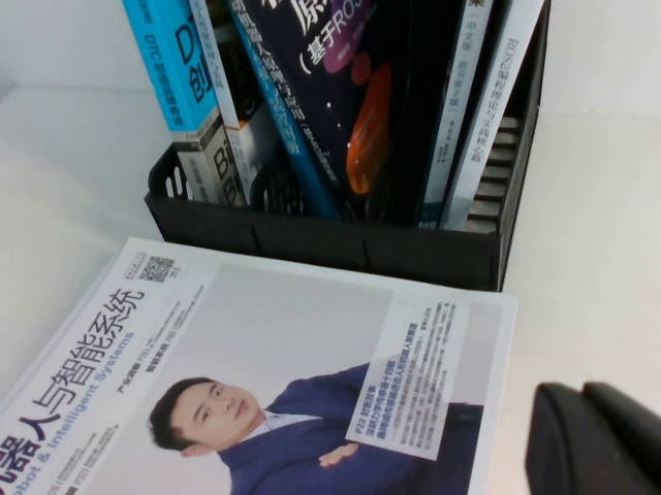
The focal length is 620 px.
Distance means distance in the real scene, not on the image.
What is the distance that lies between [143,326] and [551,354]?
272 mm

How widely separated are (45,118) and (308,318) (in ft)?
1.554

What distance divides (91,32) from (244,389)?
1.621 ft

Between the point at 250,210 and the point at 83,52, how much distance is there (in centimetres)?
41.7

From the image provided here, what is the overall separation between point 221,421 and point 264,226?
0.132 m

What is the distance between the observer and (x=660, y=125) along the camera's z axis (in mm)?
549

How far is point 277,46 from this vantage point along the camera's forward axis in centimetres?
36.3

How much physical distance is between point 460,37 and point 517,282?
0.624 feet

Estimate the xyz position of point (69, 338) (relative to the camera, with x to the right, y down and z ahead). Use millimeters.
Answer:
(-175, 51, 427)

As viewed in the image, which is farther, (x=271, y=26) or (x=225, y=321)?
(x=225, y=321)

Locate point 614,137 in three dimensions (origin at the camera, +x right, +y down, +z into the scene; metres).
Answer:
(0.253, -0.112, 0.549)

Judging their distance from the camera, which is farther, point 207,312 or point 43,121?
point 43,121

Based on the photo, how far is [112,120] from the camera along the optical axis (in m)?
0.684

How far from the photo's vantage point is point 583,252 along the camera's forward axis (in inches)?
18.27

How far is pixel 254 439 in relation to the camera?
13.78 inches

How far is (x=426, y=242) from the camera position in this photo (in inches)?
14.99

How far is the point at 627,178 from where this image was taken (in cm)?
51.0

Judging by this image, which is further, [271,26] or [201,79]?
[201,79]

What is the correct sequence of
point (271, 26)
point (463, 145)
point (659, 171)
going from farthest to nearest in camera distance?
point (659, 171), point (463, 145), point (271, 26)

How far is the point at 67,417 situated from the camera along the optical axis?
38.1 cm

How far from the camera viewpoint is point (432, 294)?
39.9 centimetres

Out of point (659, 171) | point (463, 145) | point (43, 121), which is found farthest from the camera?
point (43, 121)

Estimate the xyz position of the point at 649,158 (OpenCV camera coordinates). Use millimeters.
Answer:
(270, -89, 523)
